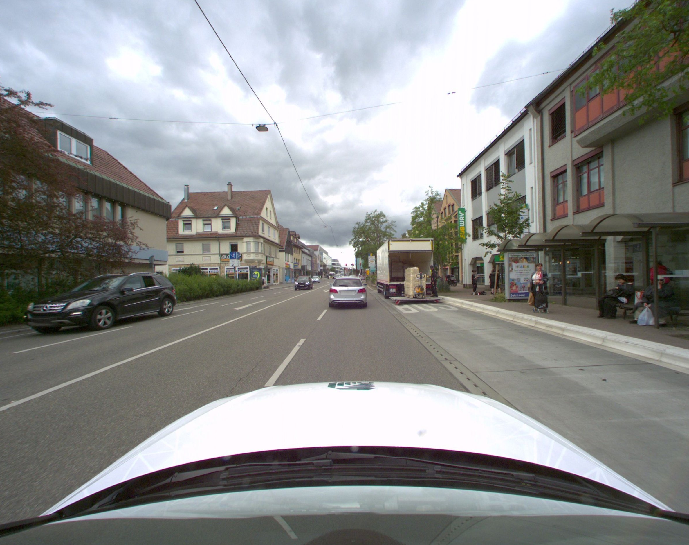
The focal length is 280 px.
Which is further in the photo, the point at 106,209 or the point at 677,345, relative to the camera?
the point at 106,209

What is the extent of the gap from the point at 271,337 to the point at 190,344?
1.75 metres

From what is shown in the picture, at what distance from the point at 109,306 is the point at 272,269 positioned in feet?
127

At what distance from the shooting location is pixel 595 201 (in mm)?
12177

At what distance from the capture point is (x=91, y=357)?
212 inches

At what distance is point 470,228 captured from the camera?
962 inches

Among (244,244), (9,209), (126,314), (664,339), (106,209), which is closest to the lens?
(664,339)

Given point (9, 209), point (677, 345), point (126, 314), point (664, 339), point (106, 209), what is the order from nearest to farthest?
point (677, 345) → point (664, 339) → point (126, 314) → point (9, 209) → point (106, 209)

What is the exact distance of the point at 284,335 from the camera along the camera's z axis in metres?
7.25

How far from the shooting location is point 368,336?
6937 mm

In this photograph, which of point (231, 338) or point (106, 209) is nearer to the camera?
point (231, 338)

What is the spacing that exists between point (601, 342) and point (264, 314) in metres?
9.80

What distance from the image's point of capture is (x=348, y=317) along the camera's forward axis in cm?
1017

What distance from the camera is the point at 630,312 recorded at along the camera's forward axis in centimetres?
701

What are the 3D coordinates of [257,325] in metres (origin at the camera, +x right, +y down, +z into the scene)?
(-2.63, 1.59, 8.50)

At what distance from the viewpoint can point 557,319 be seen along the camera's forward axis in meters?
7.27

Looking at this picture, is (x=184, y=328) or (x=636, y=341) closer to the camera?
(x=636, y=341)

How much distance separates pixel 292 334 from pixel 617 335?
6824 millimetres

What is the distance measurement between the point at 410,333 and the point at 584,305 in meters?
7.99

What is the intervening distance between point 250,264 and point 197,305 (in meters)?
23.3

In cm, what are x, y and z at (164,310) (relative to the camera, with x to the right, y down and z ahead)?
(-725, 149, 1139)

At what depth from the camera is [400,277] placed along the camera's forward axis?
19.3 metres

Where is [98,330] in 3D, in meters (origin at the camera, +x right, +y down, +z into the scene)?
(-7.40, 1.72, 8.51)
